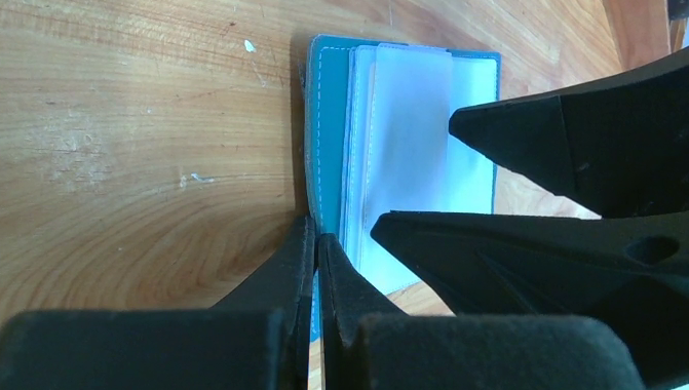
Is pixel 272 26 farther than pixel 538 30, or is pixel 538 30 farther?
pixel 538 30

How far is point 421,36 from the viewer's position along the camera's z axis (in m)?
0.194

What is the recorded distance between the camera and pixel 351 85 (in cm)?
14.9

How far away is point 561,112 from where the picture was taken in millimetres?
179

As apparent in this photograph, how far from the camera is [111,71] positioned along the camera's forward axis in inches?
3.77

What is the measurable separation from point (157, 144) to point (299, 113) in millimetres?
50

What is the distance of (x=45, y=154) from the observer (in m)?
0.088

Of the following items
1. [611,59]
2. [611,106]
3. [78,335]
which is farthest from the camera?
[611,59]

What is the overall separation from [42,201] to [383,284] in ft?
0.419

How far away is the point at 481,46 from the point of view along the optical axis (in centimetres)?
24.1

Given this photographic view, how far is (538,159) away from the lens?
0.639 ft

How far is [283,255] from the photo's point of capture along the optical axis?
116mm

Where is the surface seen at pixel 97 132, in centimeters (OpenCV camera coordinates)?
(-5.5, -1.4, 9.6)

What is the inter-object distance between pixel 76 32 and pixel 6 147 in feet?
0.090

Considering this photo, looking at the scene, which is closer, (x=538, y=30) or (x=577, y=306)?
(x=577, y=306)

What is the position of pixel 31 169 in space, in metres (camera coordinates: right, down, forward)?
(-0.064, -0.005, 0.087)

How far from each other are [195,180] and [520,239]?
8.7 centimetres

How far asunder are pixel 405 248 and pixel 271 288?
6.2 cm

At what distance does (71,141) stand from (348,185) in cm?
8.7

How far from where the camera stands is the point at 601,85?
0.170 meters

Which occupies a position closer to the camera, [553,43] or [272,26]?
[272,26]

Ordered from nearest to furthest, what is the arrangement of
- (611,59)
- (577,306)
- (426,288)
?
1. (577,306)
2. (426,288)
3. (611,59)

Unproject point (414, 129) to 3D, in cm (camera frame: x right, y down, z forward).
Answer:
(2.8, -2.6, 18.1)
